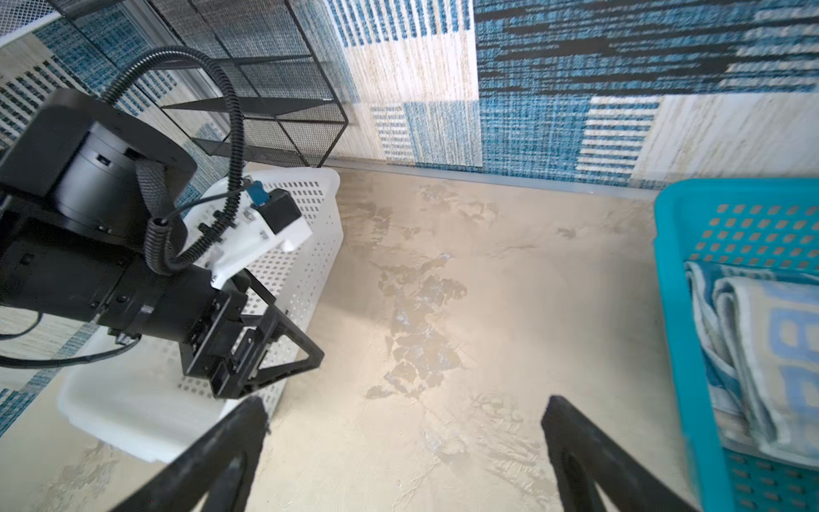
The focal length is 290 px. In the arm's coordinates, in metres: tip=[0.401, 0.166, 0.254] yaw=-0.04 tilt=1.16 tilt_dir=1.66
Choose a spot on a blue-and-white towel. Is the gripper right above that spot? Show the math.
Blue-and-white towel: at (746, 347)
Spot straight below the gripper: (471, 471)
Error right in the picture ≈ 0.225 m
Error up in the picture ≈ 0.063 m
Picture right, in the arm's axes = (cos(yaw), sin(yaw)) = (cos(-0.04), sin(-0.04)) = (0.999, -0.040)
Picture up, in the arm's axes = (-sin(yaw), cos(yaw)) = (0.040, 0.999)
Move = error right × picture right + error up × picture up = 0.225 × (0.999, -0.040) + 0.063 × (0.040, 0.999) = (0.227, 0.054) m
New position = tip + move = (0.401, 0.166) + (0.227, 0.054) = (0.628, 0.220) m
Length of the move = √(0.227² + 0.054²) = 0.233 m
Lined up (within 0.02 m)? 0.233 ≥ 0.02, so no
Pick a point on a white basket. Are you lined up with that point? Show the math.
White basket: at (129, 399)
Spot straight below the gripper: (471, 471)
Error right in the picture ≈ -0.385 m
Error up in the picture ≈ 0.069 m
Picture right, in the arm's axes = (cos(yaw), sin(yaw)) = (cos(-0.04), sin(-0.04)) = (0.999, -0.040)
Picture up, in the arm's axes = (-sin(yaw), cos(yaw)) = (0.040, 0.999)
Move = error right × picture right + error up × picture up = -0.385 × (0.999, -0.040) + 0.069 × (0.040, 0.999) = (-0.382, 0.084) m
New position = tip + move = (0.401, 0.166) + (-0.382, 0.084) = (0.019, 0.250) m
Length of the move = √((-0.382)² + 0.084²) = 0.391 m
Lined up (within 0.02 m)? 0.391 ≥ 0.02, so no
